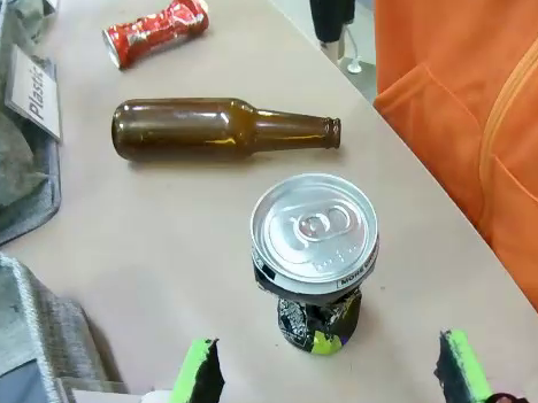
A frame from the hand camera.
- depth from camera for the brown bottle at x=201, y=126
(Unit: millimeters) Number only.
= 319
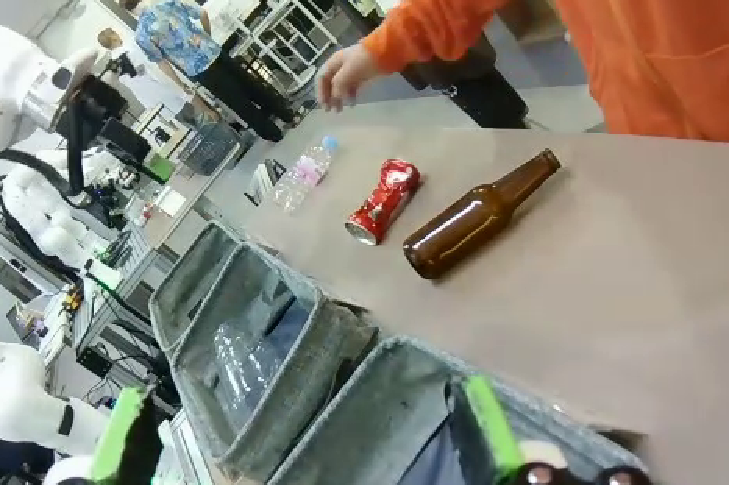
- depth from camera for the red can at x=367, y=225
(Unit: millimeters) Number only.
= 743
